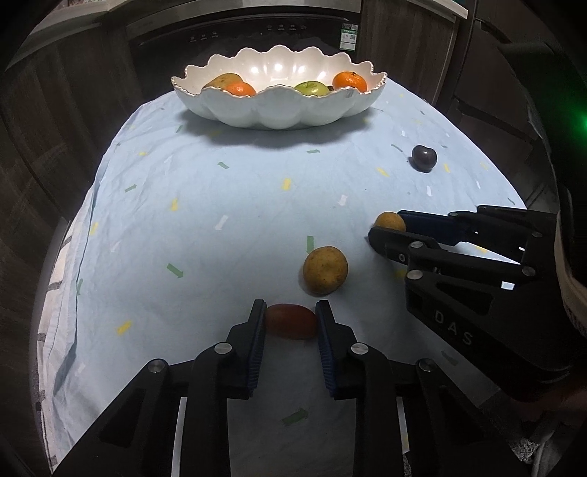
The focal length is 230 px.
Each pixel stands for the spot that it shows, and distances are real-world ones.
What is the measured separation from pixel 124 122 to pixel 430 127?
2.259ft

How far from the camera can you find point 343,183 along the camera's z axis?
0.186 m

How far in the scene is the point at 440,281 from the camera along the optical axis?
77 mm

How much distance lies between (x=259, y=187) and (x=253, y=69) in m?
0.286

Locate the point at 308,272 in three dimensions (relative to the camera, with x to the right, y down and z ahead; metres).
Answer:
(0.010, 0.013, 0.124)

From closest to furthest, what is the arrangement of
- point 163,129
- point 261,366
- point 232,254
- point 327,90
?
point 261,366 → point 232,254 → point 327,90 → point 163,129

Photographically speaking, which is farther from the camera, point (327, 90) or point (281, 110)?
point (327, 90)

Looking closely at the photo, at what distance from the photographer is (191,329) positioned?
0.395ft

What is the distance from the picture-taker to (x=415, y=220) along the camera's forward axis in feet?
0.455

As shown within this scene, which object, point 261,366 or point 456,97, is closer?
point 261,366

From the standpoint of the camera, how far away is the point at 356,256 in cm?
14.8

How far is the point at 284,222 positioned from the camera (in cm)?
16.3

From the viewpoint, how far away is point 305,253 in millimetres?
149

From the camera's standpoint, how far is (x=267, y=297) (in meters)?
0.133

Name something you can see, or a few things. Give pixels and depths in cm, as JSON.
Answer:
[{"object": "blue-clothed counter", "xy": [220, 205], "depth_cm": 17.1}]

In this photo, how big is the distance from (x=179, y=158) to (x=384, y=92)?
374 millimetres

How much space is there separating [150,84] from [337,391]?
0.706 metres

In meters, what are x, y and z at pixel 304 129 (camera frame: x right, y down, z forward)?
(0.016, -0.137, 0.234)
